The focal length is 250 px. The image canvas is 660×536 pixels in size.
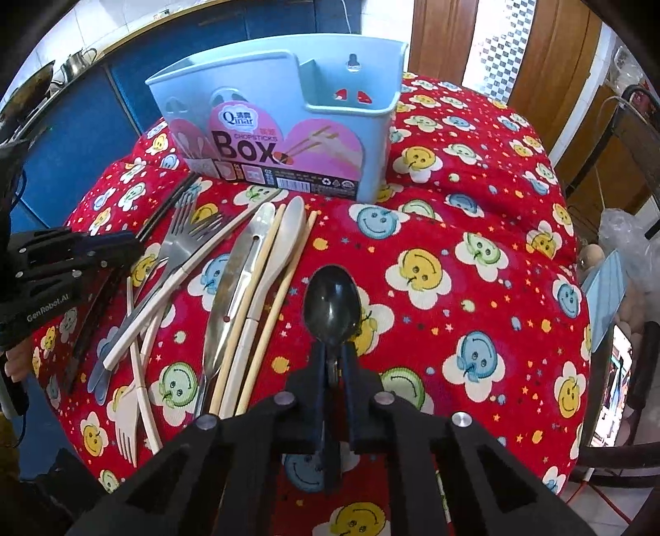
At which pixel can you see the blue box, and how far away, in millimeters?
(288, 120), 123 millimeters

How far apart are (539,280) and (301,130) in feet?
0.621

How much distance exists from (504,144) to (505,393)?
0.878 feet

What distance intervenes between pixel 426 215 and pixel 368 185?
53mm

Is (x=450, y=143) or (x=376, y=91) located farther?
(x=450, y=143)

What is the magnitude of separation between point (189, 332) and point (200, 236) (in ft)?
0.210

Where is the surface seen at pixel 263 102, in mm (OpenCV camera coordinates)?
(-39, -106, 114)

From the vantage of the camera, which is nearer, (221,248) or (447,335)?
(447,335)

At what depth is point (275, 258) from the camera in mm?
143

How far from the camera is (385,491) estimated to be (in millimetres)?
92

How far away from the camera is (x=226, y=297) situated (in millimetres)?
137

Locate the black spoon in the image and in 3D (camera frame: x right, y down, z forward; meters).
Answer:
(331,303), at (0.000, 0.008, 0.119)

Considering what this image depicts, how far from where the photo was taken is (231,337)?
0.413 ft

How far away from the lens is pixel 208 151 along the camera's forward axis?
16.3cm

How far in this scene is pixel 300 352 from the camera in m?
0.127

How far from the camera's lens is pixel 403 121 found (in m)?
0.211

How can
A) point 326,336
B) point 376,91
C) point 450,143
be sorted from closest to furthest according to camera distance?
point 326,336
point 376,91
point 450,143

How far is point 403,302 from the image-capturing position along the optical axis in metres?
0.135

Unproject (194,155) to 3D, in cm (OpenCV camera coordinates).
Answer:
(-11.7, -11.3, 17.3)

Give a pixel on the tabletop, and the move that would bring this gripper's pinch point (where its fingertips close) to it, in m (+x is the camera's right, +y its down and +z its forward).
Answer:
[474,230], offset (0.106, -0.078, 0.035)
